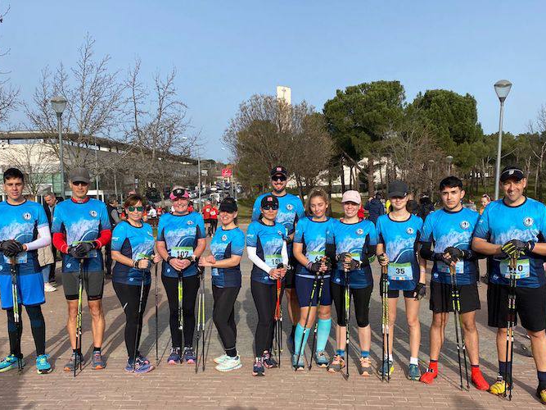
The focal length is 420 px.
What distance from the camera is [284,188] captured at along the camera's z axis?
210 inches

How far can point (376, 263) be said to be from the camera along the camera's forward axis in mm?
11193

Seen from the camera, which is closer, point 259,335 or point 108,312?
point 259,335

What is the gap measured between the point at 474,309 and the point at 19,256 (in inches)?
186

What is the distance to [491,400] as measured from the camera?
3.89 m

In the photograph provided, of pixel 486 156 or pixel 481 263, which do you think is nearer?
pixel 481 263

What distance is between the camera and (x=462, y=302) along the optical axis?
13.5 ft

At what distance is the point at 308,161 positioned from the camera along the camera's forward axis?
3068 cm

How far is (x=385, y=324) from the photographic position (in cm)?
442

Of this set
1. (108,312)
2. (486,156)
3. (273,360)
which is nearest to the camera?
(273,360)

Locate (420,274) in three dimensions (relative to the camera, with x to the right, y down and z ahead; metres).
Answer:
(1.50, 0.70, 4.29)

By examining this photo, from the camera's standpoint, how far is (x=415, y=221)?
428cm

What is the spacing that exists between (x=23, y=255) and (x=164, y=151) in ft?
41.0

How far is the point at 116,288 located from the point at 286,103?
93.6 ft

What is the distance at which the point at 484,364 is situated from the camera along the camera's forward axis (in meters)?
4.76

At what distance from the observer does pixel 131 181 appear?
80.4 feet

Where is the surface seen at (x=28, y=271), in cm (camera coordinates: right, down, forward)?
(-265, 71, 457)

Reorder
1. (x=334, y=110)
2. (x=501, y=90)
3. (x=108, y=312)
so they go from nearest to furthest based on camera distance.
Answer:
(x=108, y=312) < (x=501, y=90) < (x=334, y=110)

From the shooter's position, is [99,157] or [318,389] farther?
[99,157]

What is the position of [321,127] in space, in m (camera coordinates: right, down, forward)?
(3.95, -6.34, 34.56)

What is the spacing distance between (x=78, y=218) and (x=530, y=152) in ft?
175

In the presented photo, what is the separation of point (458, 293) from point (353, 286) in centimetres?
100

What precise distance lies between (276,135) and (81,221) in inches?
1043
